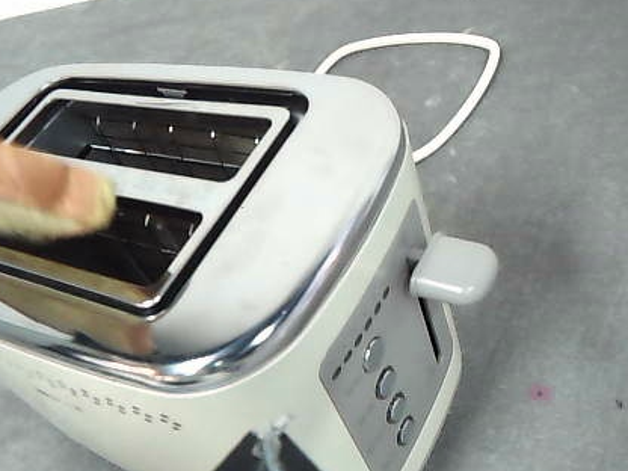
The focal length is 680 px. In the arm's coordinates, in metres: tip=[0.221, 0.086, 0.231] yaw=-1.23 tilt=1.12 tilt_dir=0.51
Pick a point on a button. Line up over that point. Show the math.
Button: at (373, 355)
Going straight down, the gripper lands: below the picture
Error right in the picture ≈ 0.006 m
Error up in the picture ≈ 0.090 m
Picture right, in the arm's axes = (cos(yaw), sin(yaw)) = (cos(-1.23), sin(-1.23)) = (0.334, -0.942)
Picture up, in the arm's axes = (-sin(yaw), cos(yaw)) = (0.942, 0.334)
Move = error right × picture right + error up × picture up = 0.006 × (0.334, -0.942) + 0.090 × (0.942, 0.334) = (0.087, 0.024) m
Target = tip + move = (0.221, 0.086) + (0.087, 0.024) = (0.308, 0.110) m
Length of the move = √(0.087² + 0.024²) = 0.090 m
Lined up before the move (within 0.02 m)? 0.090 ≥ 0.02, so no
